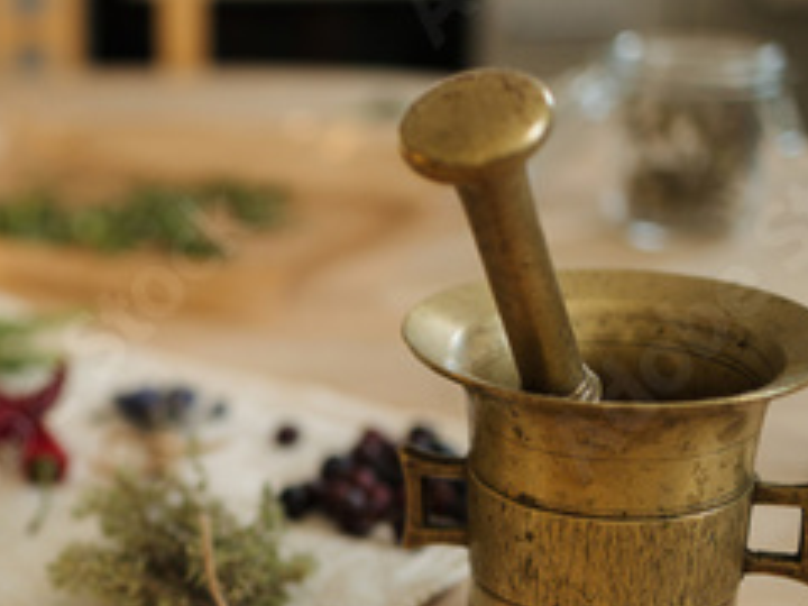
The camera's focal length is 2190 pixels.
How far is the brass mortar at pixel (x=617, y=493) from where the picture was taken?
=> 24 in.
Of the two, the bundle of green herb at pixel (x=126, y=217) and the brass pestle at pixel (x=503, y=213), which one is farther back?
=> The bundle of green herb.
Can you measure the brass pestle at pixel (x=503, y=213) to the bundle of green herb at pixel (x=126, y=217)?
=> 21 in.
